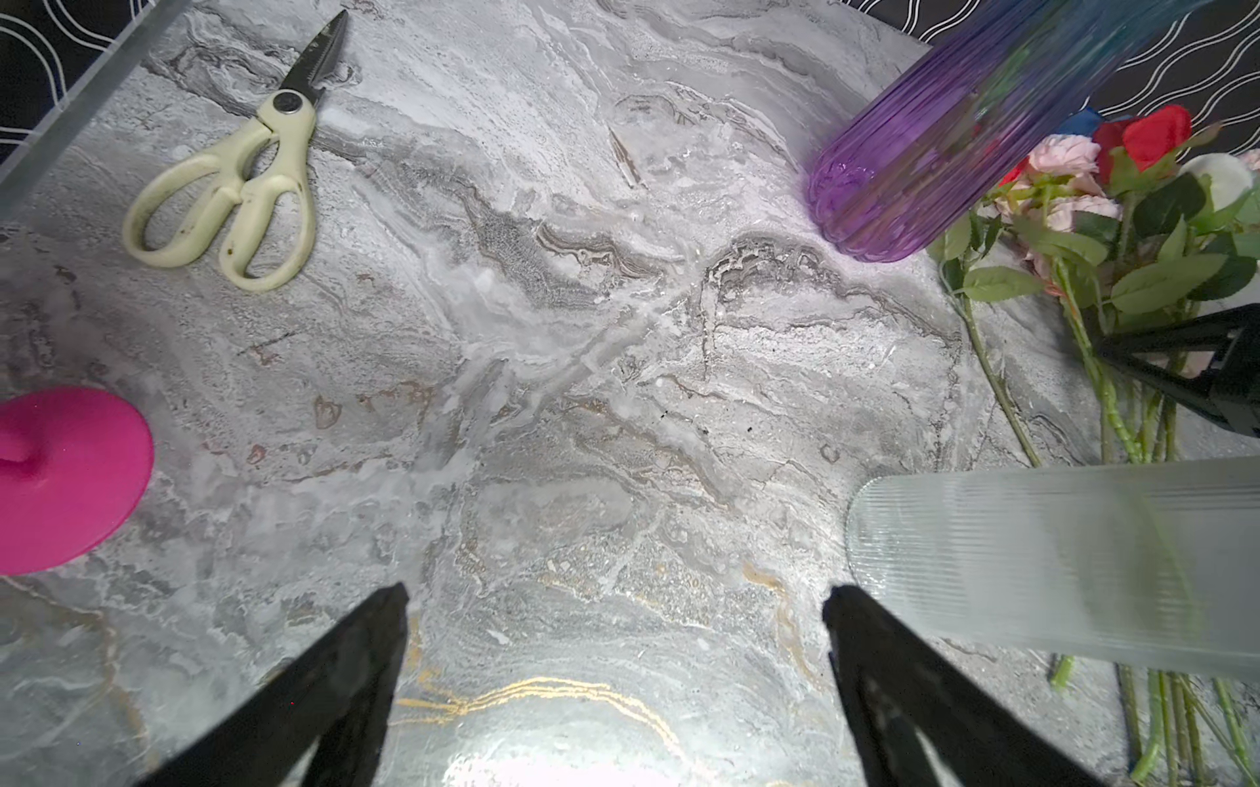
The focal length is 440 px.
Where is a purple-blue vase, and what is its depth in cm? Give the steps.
Pixel: (960, 119)
Endpoints: (948, 38), (1038, 142)
Apparent size = sqrt((1038 - 948)^2 + (142 - 38)^2) = 138 px
Actual size: about 7.6 cm
Distance = focal length * actual size / apparent size = 440 * 7.6 / 138 = 24.2 cm
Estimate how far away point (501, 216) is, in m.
0.287
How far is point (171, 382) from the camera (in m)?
0.214
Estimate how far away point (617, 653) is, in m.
0.227
